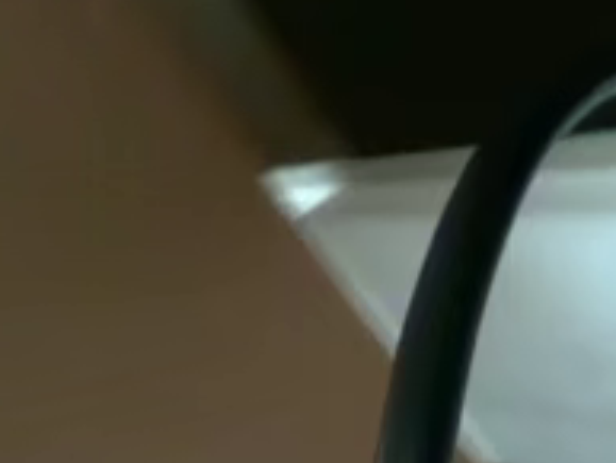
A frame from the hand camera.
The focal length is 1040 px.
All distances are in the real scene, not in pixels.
* **line length point <416, 126> to point <55, 225>:** 37.8 cm
* **point <55, 225> observed depth:** 91.7 cm
* **measured depth of point <416, 126>:** 107.3 cm
* **point <614, 231> camera depth:** 67.0 cm
* **depth margin point <343, 126> over point <378, 202>:** 14.6 cm
